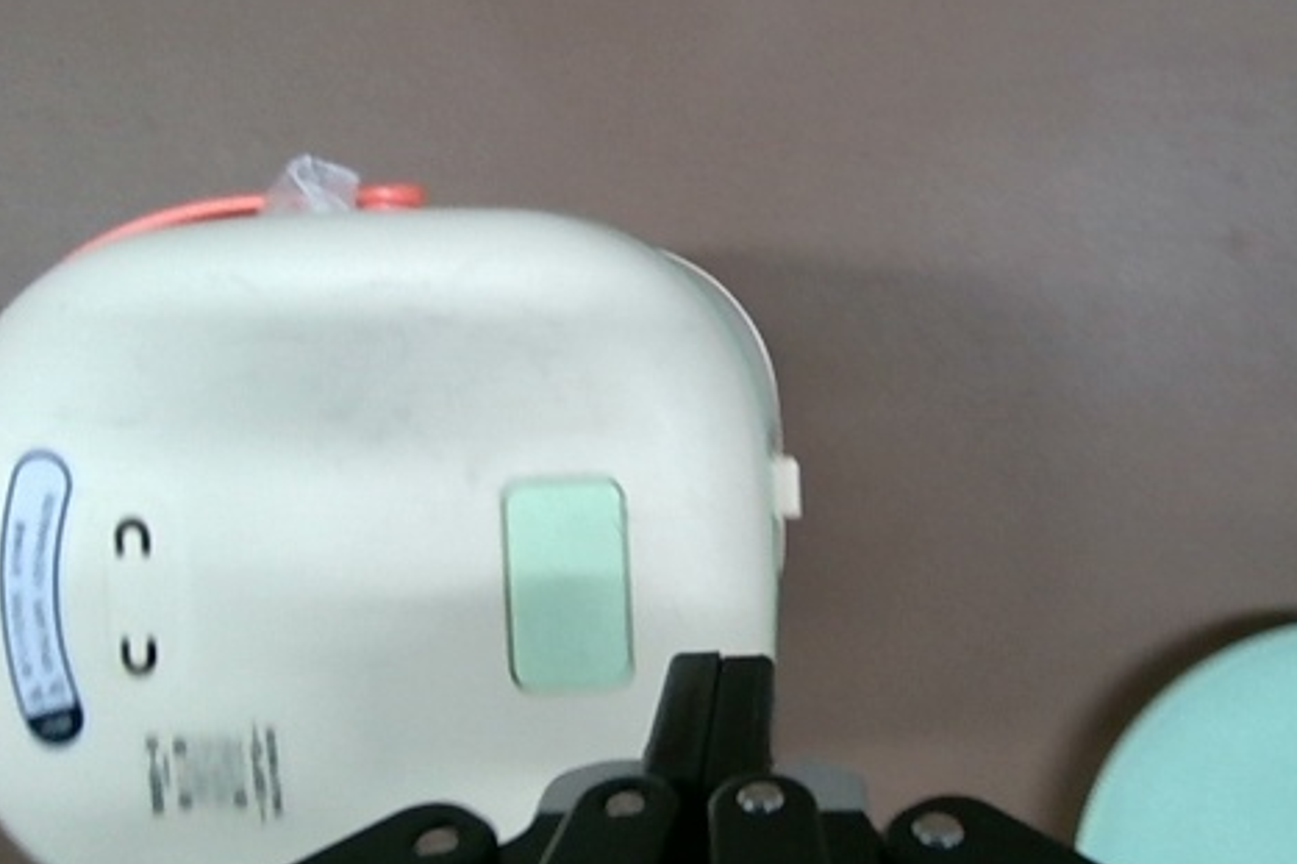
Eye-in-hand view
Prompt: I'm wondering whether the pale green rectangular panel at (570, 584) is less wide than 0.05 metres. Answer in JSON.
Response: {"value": true}

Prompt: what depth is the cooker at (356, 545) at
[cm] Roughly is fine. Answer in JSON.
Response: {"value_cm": 22}

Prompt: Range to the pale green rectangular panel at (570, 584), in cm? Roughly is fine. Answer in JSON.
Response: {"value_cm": 22}

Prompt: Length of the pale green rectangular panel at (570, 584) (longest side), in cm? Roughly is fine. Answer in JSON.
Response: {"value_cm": 4}

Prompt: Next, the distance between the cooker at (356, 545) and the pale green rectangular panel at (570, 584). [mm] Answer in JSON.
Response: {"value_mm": 45}

